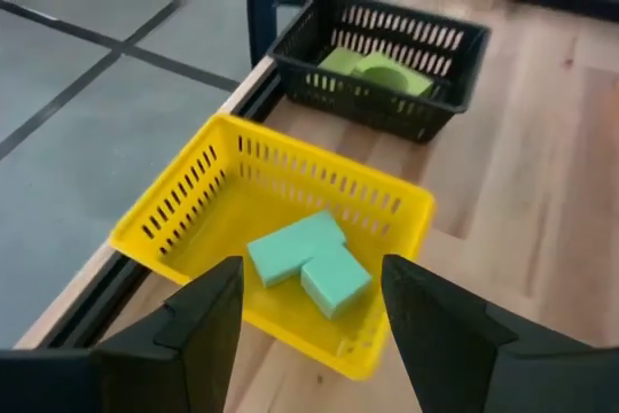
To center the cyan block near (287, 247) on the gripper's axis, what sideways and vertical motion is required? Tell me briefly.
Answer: You'd move 8 mm left and 49 mm down.
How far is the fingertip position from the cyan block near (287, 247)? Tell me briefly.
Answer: It measures 130 mm.
